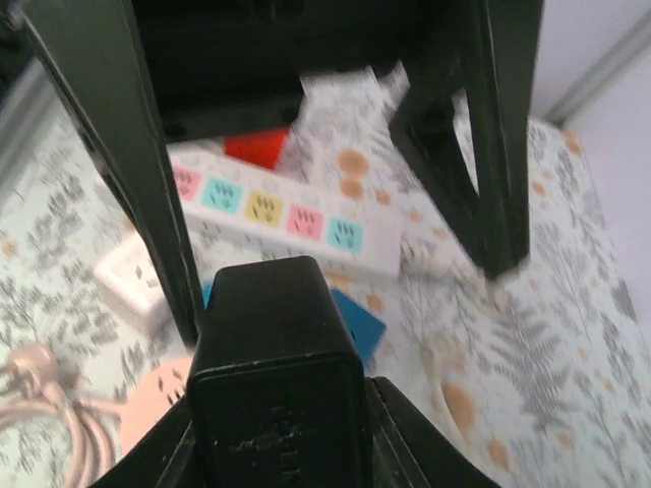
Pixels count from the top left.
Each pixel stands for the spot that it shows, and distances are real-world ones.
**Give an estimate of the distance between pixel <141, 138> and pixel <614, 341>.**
I get 59.4 cm.

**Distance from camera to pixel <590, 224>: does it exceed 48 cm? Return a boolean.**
true

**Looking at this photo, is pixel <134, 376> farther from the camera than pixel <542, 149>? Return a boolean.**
false

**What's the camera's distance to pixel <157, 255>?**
8.7 cm from the camera.

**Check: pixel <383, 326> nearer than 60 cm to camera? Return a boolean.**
true

